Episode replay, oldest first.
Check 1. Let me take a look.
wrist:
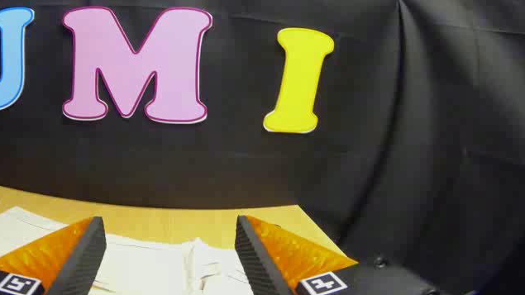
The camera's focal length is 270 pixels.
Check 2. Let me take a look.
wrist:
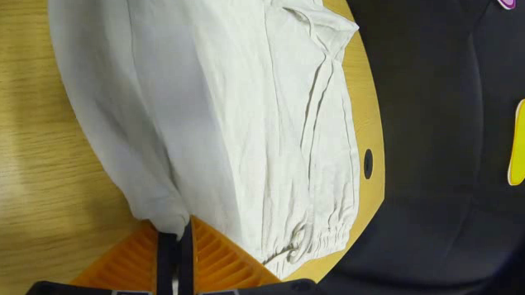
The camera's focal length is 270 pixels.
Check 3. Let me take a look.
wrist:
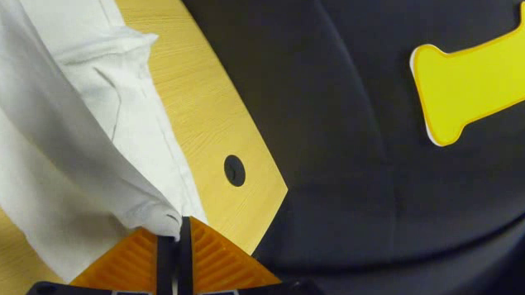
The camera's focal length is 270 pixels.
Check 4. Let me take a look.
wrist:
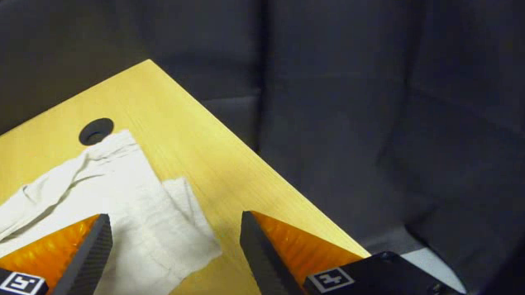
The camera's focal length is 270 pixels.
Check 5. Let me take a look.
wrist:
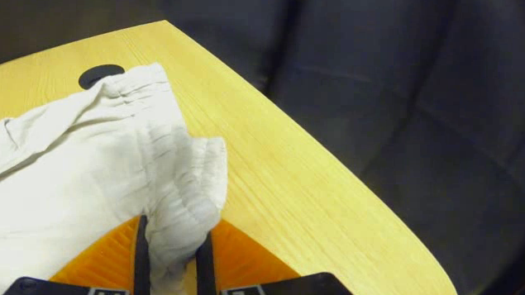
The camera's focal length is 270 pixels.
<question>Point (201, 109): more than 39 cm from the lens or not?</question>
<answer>No.</answer>
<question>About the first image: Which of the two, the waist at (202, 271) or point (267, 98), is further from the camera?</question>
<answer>For the waist at (202, 271) versus point (267, 98), the deeper object is point (267, 98).</answer>
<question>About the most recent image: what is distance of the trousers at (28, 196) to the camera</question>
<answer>The trousers at (28, 196) lies at roughly 12.3 cm from the camera.</answer>
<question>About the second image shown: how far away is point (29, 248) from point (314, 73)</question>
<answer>Straight-line distance, point (314, 73) to point (29, 248): 28.8 cm.</answer>
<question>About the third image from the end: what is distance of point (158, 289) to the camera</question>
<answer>The camera sees point (158, 289) at a depth of 7.5 cm.</answer>
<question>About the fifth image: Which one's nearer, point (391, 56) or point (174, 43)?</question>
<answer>Between point (174, 43) and point (391, 56), the nearer to the camera turns out to be point (174, 43).</answer>
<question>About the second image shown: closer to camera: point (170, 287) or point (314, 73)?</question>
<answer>From the camera's viewpoint, the closer of point (170, 287) and point (314, 73) is point (170, 287).</answer>
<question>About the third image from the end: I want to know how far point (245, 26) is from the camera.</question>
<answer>The camera is separated from point (245, 26) by 41.8 cm.</answer>
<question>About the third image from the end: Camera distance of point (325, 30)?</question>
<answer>Relative to the camera, point (325, 30) sits at a depth of 35.8 cm.</answer>
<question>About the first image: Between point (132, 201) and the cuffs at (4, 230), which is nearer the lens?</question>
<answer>The nearer to the camera, of the cuffs at (4, 230) and point (132, 201), is the cuffs at (4, 230).</answer>
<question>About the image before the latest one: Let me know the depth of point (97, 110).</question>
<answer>Point (97, 110) has a depth from the camera of 33.1 cm.</answer>
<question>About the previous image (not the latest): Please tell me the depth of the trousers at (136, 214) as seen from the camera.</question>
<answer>The trousers at (136, 214) lies at roughly 20.5 cm from the camera.</answer>
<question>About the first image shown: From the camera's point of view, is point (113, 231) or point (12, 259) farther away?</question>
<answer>Depth comparison of point (12, 259) and point (113, 231): the farther is point (113, 231).</answer>
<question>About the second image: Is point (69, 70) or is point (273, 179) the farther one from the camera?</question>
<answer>Of point (69, 70) and point (273, 179), the more remote from the camera is point (273, 179).</answer>
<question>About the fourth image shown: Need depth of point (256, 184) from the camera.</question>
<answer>Point (256, 184) sits 24.6 cm from the camera.</answer>
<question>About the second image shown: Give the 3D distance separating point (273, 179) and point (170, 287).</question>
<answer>The distance separating point (273, 179) and point (170, 287) is roughly 13.4 cm.</answer>
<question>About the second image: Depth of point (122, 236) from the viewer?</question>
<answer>From where the picture was taken, point (122, 236) is about 12.6 cm away.</answer>
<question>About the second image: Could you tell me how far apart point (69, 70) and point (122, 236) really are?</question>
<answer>Going straight from point (69, 70) to point (122, 236) covers 10.7 cm.</answer>
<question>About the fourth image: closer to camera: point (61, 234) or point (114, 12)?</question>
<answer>In the depth comparison of point (61, 234) and point (114, 12), the closer one is point (61, 234).</answer>
